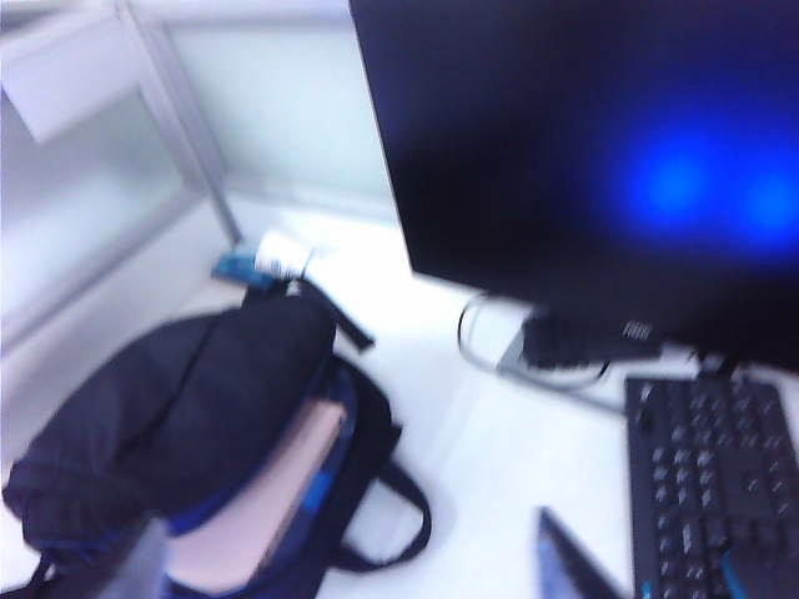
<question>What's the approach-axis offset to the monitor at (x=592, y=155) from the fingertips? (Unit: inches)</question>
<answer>~15.5 in</answer>
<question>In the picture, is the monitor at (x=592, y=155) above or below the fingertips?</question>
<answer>Above</answer>
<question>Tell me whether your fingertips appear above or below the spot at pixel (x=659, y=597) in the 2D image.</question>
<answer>Above</answer>
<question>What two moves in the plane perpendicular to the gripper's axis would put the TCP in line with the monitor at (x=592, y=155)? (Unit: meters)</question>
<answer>Right: 0.151 m and down: 0.061 m</answer>
